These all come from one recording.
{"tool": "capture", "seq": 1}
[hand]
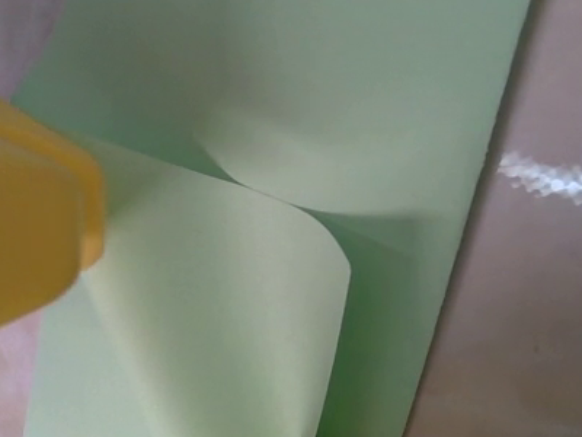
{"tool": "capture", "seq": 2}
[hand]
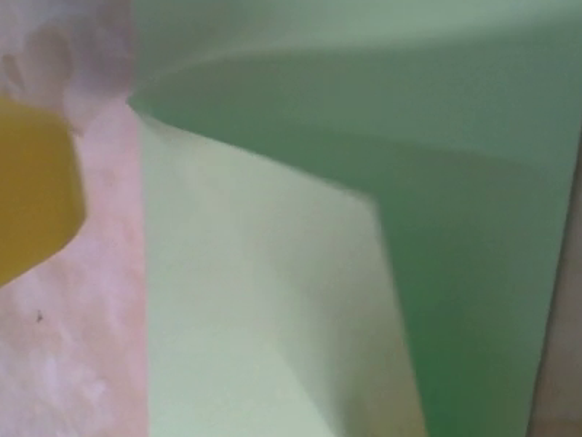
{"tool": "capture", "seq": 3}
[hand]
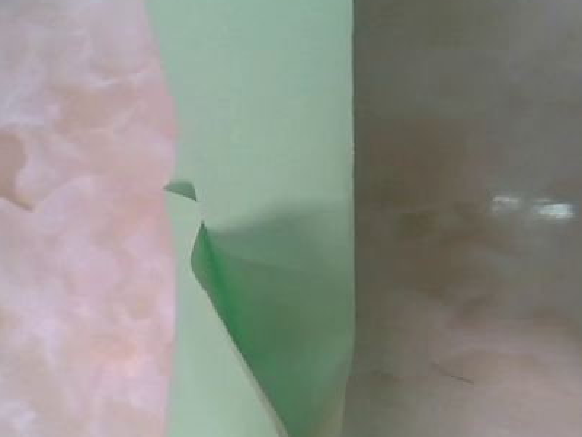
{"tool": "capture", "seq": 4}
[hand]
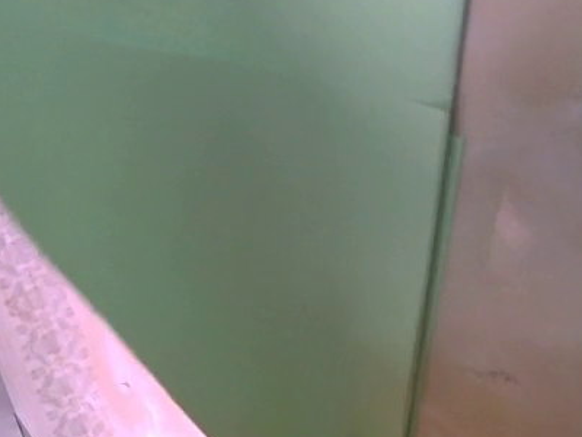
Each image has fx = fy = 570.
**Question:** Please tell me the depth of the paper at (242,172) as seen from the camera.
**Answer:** 7.5 cm

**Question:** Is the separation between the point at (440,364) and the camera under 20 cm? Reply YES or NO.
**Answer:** YES

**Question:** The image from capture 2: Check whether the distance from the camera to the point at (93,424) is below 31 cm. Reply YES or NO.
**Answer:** YES

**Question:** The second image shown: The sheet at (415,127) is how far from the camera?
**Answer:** 8.7 cm

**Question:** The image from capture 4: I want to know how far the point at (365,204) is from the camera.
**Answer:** 7.1 cm

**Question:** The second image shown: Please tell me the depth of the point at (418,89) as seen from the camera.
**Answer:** 8.6 cm

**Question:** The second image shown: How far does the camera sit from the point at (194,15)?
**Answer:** 11.5 cm

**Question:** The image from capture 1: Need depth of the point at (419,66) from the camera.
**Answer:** 7.3 cm

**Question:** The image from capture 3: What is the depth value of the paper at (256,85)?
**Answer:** 14.3 cm

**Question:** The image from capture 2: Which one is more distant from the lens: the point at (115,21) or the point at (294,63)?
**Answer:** the point at (115,21)

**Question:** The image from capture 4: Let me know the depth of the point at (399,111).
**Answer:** 6.4 cm

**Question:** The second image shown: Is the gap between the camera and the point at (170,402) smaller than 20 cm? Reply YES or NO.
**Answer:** YES

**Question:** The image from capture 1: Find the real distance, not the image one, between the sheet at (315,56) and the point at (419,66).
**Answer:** 1.6 cm

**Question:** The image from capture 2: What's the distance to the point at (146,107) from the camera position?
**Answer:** 13.0 cm

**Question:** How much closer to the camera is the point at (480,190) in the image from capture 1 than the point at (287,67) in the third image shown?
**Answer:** 6.8 cm

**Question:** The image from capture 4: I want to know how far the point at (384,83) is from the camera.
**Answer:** 6.4 cm

